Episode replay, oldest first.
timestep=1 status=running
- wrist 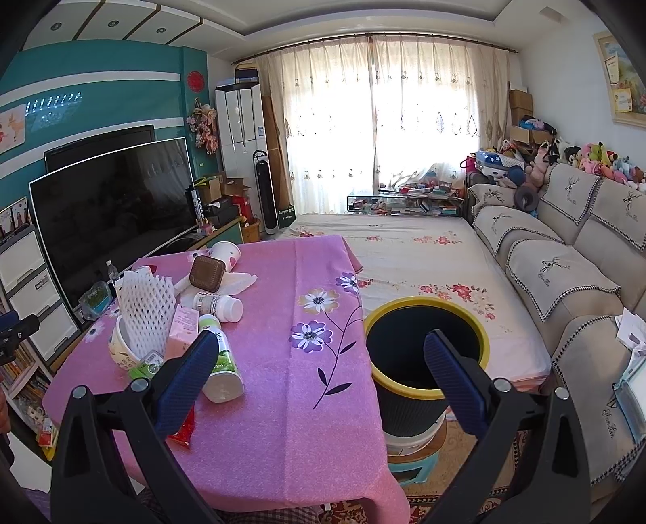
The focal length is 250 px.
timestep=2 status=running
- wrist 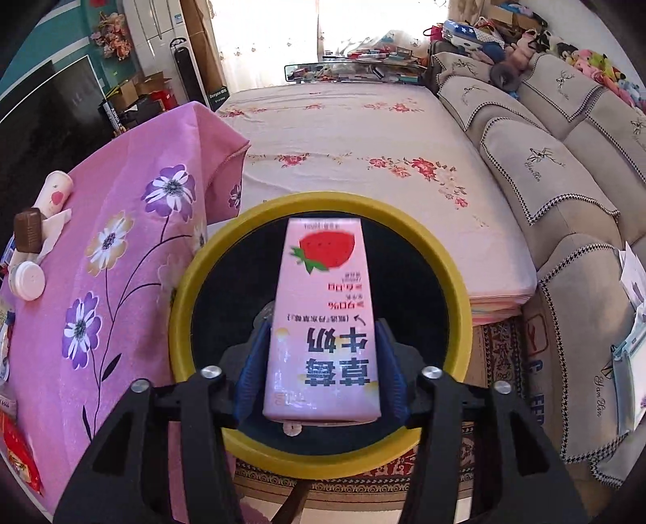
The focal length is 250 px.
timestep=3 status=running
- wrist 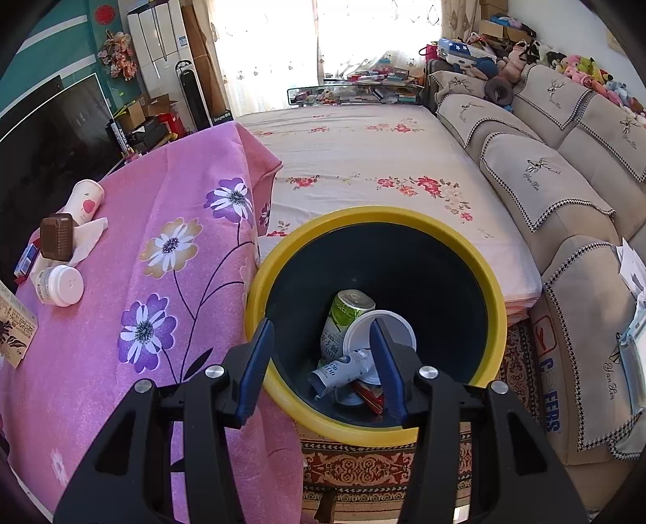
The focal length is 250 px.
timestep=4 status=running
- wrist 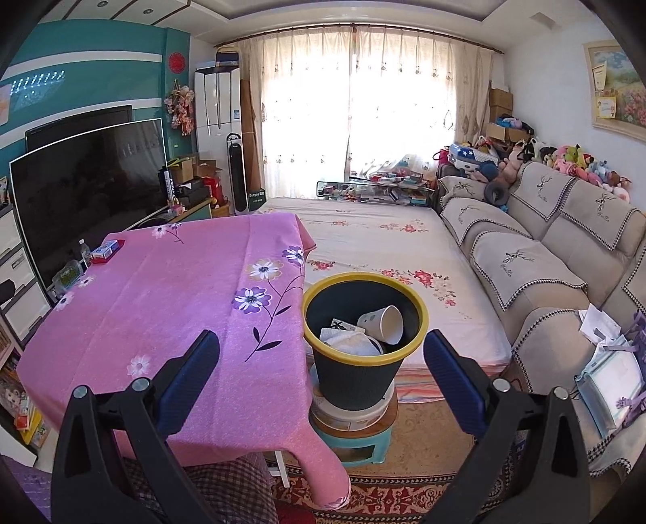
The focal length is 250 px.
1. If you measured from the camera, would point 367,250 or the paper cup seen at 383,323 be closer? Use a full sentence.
Between point 367,250 and the paper cup seen at 383,323, the lens is nearest to the paper cup seen at 383,323.
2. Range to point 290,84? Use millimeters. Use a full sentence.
Point 290,84 sits 2347 mm from the camera.
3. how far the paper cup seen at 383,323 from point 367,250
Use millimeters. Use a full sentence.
A straight line from the paper cup seen at 383,323 to point 367,250 would be 1183 mm long.
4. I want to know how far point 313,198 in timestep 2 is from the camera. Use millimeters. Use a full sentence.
Seen from the camera, point 313,198 in timestep 2 lies at a depth of 226 mm.
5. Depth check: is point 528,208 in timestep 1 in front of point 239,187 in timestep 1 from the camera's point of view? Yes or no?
yes
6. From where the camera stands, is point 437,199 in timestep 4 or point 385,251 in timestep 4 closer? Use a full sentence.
Between point 385,251 in timestep 4 and point 437,199 in timestep 4, the nearer to the camera turns out to be point 385,251 in timestep 4.
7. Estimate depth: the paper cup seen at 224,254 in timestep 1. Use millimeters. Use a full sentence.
From the lens, the paper cup seen at 224,254 in timestep 1 is about 528 mm away.
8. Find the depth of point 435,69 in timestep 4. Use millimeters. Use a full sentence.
Measured from the camera, point 435,69 in timestep 4 is 1924 mm away.
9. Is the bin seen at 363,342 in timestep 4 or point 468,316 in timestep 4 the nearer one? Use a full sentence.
Depth-wise, of the bin seen at 363,342 in timestep 4 and point 468,316 in timestep 4, the nearer is the bin seen at 363,342 in timestep 4.
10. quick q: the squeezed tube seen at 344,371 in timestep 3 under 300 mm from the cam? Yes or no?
yes
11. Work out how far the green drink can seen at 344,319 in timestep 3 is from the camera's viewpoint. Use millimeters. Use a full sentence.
Measured from the camera, the green drink can seen at 344,319 in timestep 3 is 323 mm away.
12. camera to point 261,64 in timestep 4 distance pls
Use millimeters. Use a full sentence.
By my estimate, point 261,64 in timestep 4 is 2222 mm from the camera.
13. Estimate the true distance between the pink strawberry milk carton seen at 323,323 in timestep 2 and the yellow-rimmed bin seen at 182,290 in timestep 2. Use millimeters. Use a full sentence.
Measured in 3D, the distance from the pink strawberry milk carton seen at 323,323 in timestep 2 to the yellow-rimmed bin seen at 182,290 in timestep 2 is 142 mm.
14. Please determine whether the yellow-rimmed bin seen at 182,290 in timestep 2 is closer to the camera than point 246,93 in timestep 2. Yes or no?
yes
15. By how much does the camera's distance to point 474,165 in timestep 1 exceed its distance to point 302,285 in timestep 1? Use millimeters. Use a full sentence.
Point 474,165 in timestep 1 is more remote from the camera than point 302,285 in timestep 1 by 1598 mm.
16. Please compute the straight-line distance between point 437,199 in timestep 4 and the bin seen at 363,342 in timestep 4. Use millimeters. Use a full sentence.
distance from point 437,199 in timestep 4 to the bin seen at 363,342 in timestep 4 is roughly 2363 mm
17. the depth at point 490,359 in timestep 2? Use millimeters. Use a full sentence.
The camera is separated from point 490,359 in timestep 2 by 703 mm.
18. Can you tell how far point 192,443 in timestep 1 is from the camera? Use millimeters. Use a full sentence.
By my estimate, point 192,443 in timestep 1 is 199 mm from the camera.
